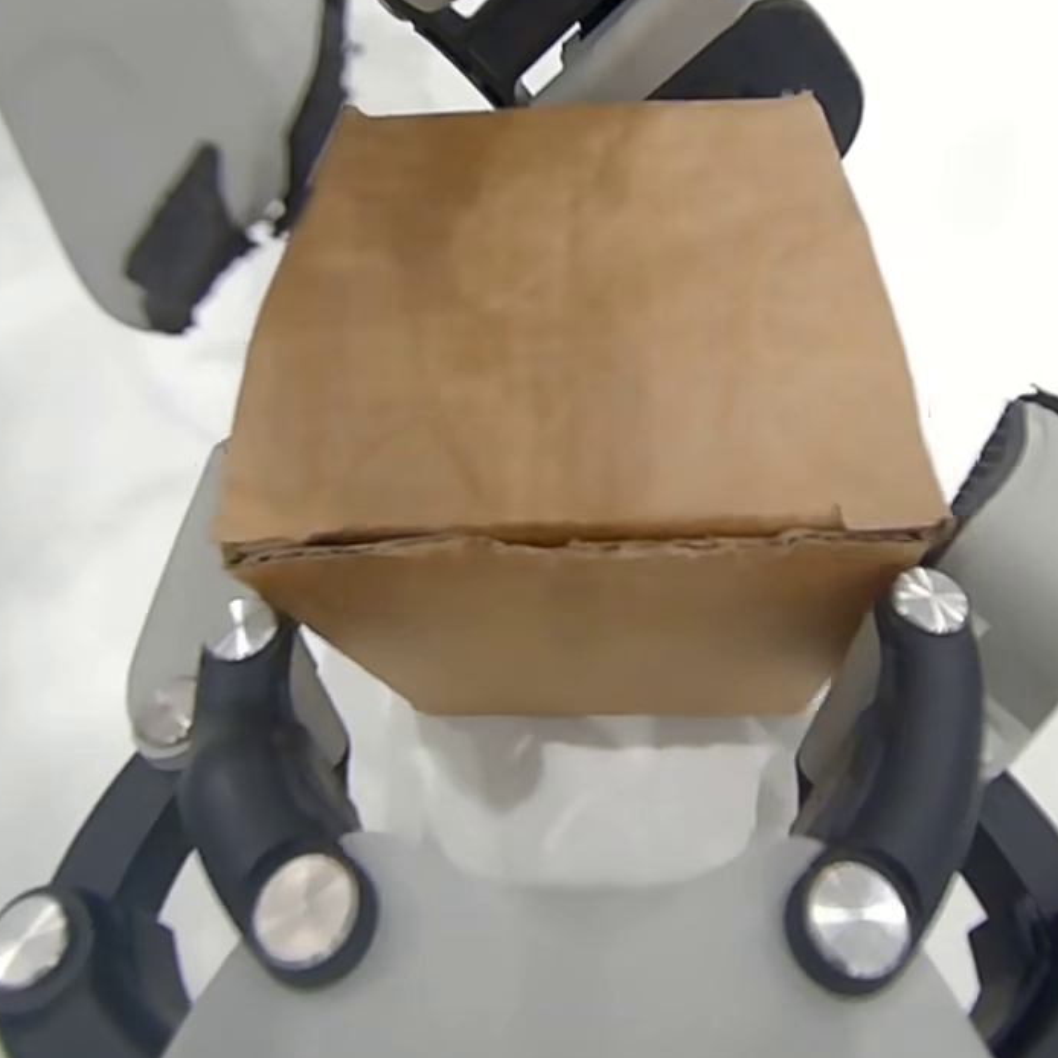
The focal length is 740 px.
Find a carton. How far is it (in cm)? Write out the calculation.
Pixel: (575, 322)
Endpoints: (231, 424), (917, 401)
Size in the image = √((917 - 231)² + (424 - 401)²) = 686 px
True size ≈ 7.9 cm
Distance = focal length × true size / size in the image = 740 × 7.9 / 686 = 8.5 cm
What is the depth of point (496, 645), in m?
0.105
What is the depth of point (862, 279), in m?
0.090
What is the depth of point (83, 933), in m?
0.067
